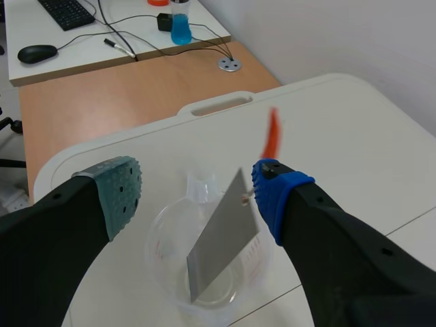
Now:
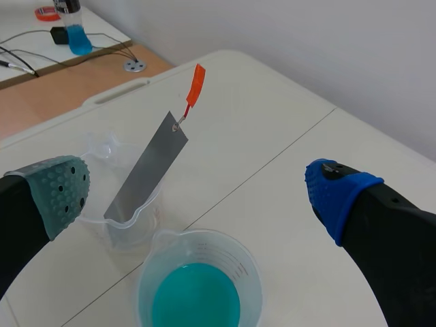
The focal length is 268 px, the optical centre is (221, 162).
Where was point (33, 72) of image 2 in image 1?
[133, 56]
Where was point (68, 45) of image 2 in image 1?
[170, 33]
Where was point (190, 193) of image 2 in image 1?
[280, 251]
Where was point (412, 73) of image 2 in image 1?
out of view
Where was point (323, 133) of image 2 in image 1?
out of view
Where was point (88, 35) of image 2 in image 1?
[190, 25]
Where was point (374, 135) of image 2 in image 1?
out of view
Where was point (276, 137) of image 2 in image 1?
[392, 201]
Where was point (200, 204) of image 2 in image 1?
[290, 269]
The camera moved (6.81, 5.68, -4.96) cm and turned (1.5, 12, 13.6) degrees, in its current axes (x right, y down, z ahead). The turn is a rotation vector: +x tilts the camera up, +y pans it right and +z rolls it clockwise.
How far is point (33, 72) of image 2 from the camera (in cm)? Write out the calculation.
Match in image 1: (133, 56)
Lens distortion: too large to triangulate
Depth ≈ 80.2 cm
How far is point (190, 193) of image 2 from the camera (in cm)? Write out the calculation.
Match in image 1: (280, 251)
Lens distortion: small
Without the rotation = (280, 251) rotated by (-1.5, -12, -13.6) degrees = (243, 246)
Shift in x = 243 − 190 = 53 px
Pixels from centre = 243 − 221 = 22 px
Depth = (focal length × move right − pixels from centre × move ahead) / shift = (268 × 6.81 − 22 × (-4.96)) / 53 = (1825.08 − (-109.12)) / 53 = 1934.2 / 53 = 36.5 cm
